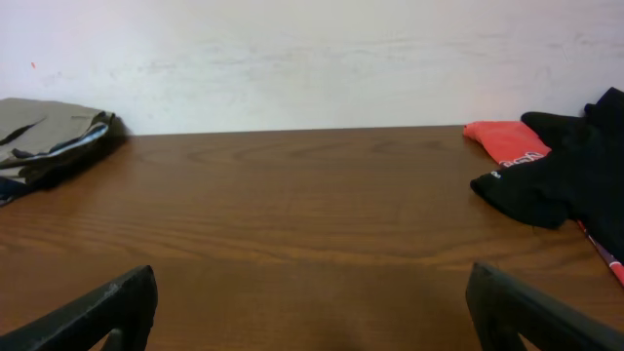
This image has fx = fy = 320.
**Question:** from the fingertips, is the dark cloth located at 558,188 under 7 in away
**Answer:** No.

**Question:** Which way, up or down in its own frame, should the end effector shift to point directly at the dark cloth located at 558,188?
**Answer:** Down.

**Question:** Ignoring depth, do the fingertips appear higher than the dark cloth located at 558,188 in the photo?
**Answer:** No.

